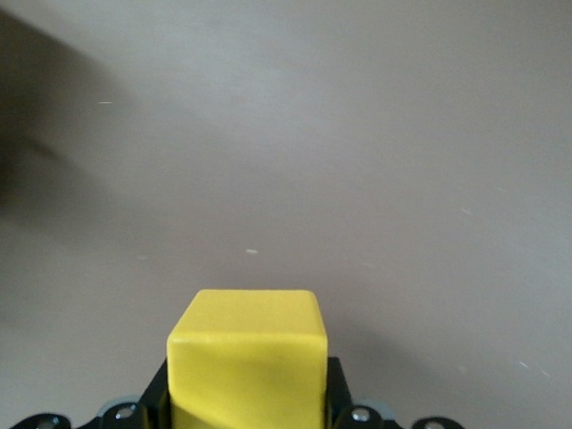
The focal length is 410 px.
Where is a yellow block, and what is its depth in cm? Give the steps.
Pixel: (245, 349)
Edges: (169, 384), (326, 384)
Size in pixels = 326 − 169 = 157 px
Physical size ≈ 4.9 cm
Distance = focal length × physical size ÷ size in pixels = 410 × 4.9 ÷ 157 = 12.8 cm
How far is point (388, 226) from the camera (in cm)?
36.0
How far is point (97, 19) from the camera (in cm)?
35.7
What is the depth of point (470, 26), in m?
0.34
